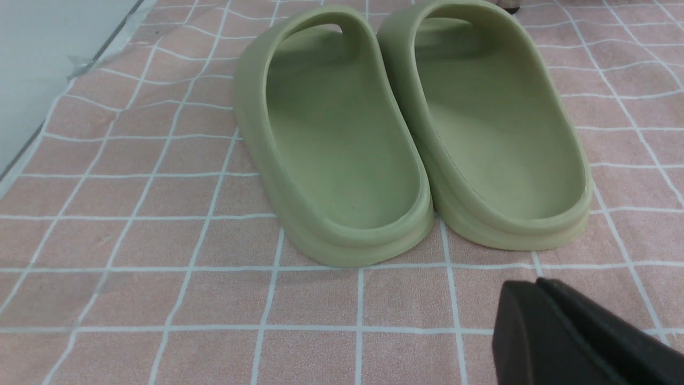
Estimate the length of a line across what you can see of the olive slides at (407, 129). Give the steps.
Physical span: about 20.1 cm
Endpoints: (246, 145), (565, 114)
Span in the image = sqrt((565 - 246)^2 + (145 - 114)^2) = 321 px
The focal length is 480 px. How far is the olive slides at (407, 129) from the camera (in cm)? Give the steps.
Distance from the camera = focal length * physical span / span in the image = 480 * 20.1 / 321 = 30.1 cm
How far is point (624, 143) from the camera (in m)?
0.329
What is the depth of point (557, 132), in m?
0.294
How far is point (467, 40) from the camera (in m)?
0.358
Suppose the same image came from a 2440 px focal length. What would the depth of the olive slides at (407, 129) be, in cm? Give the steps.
Distance from the camera = focal length * physical span / span in the image = 2440 * 20.1 / 321 = 152.8 cm
